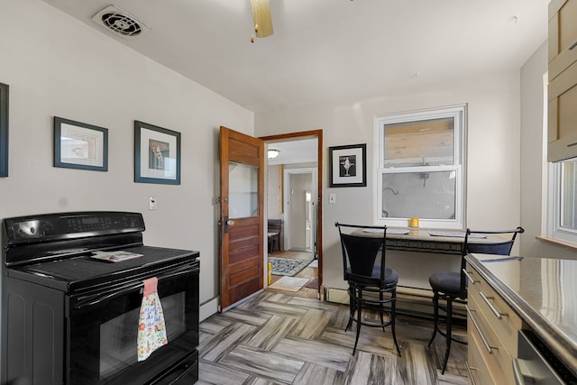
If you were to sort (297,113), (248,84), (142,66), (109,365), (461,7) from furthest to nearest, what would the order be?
1. (297,113)
2. (248,84)
3. (142,66)
4. (461,7)
5. (109,365)

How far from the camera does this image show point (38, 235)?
1.39 meters

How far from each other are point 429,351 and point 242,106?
3128 millimetres

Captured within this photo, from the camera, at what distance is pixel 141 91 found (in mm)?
2100

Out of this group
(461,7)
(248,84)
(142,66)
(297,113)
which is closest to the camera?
(461,7)

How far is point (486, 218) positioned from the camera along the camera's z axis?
8.16 feet

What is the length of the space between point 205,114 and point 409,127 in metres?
2.21

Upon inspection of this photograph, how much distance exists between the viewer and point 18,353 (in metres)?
1.26

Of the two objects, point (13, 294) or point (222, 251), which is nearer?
point (13, 294)

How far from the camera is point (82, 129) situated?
1.71m

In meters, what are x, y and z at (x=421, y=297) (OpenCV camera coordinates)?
(1.34, 1.06, 2.65)

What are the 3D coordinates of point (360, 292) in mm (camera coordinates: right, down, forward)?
(594, 829, 2184)

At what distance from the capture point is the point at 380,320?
8.01 feet

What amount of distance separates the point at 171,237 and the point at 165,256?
33.1 inches

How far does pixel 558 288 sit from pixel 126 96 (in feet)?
8.71

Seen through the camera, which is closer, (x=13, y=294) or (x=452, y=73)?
(x=13, y=294)

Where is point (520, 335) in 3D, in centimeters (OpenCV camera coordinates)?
(68, 42, 77)

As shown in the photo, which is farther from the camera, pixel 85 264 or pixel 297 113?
pixel 297 113

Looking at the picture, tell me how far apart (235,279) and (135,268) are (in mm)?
1714

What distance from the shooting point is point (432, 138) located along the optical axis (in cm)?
279

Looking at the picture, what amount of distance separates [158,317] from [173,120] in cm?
169

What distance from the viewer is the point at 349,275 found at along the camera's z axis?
7.19 ft

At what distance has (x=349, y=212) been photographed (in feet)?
9.89
